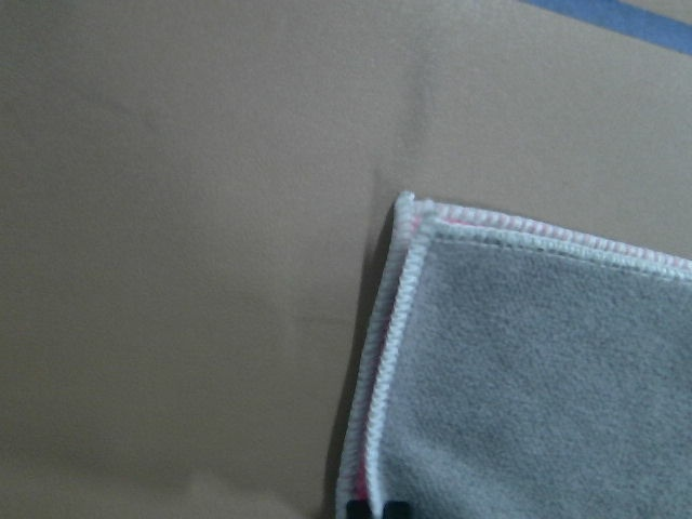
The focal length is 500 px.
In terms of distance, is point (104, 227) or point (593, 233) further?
point (593, 233)

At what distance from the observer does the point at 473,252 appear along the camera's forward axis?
0.518ft

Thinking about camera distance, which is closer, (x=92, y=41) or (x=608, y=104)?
(x=92, y=41)

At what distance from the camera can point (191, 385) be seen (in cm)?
15.0

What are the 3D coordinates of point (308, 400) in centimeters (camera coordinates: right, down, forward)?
(-1.2, 4.3, 15.8)

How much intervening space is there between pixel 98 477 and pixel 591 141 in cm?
18.9

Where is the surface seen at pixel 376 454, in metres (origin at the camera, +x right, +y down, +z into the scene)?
(0.009, 0.060, 0.156)

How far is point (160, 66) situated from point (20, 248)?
63 mm

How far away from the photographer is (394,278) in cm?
15.8

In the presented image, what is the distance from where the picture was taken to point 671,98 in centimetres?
17.7

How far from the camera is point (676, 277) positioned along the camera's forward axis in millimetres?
176

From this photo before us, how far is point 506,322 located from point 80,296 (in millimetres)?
129

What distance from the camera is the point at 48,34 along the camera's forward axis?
13.4 cm

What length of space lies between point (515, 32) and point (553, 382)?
0.378 feet

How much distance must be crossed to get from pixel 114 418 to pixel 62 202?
63mm

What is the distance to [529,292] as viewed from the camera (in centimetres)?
16.3

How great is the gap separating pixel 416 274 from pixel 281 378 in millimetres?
53

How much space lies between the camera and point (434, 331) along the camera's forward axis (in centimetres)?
15.9

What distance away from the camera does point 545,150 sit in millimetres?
168

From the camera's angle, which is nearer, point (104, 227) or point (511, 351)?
point (104, 227)

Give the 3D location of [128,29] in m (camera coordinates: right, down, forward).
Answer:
(-0.060, -0.064, 0.138)
